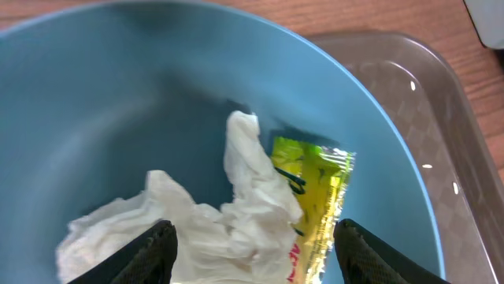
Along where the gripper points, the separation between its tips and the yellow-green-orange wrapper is 3.3 cm.
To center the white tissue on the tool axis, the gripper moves 0.6 cm left and 1.5 cm down.
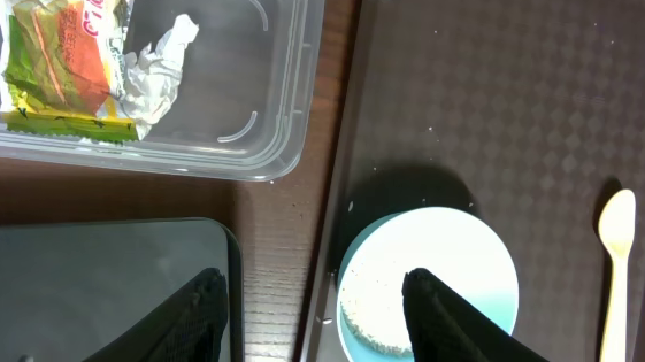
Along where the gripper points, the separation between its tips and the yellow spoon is 17.6 cm.
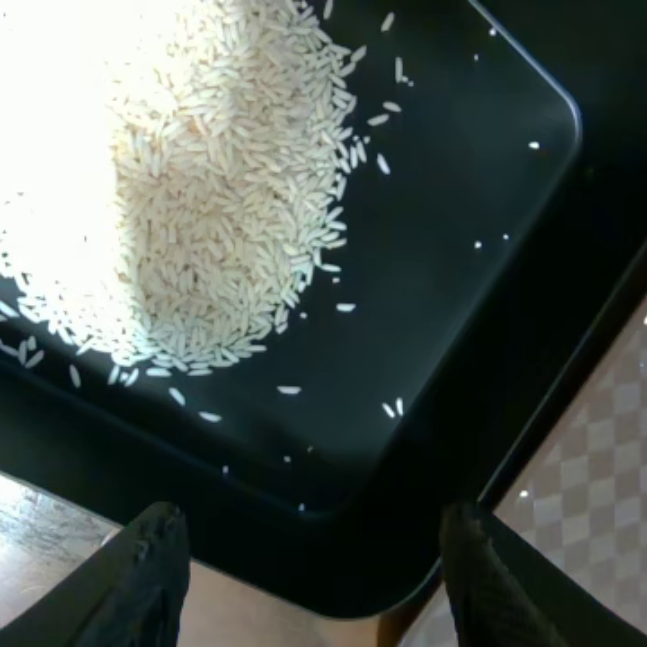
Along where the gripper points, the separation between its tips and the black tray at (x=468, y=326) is 10.9 cm.
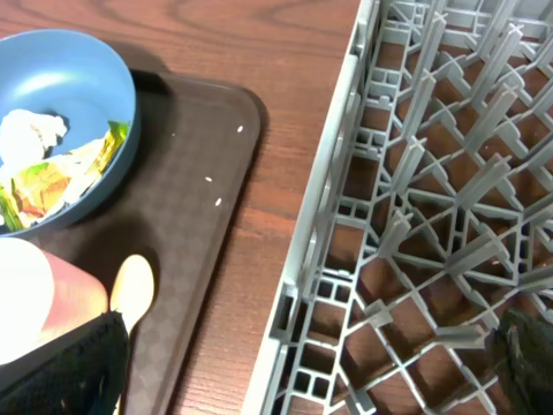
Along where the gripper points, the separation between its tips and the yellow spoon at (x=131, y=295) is 16.6 cm.
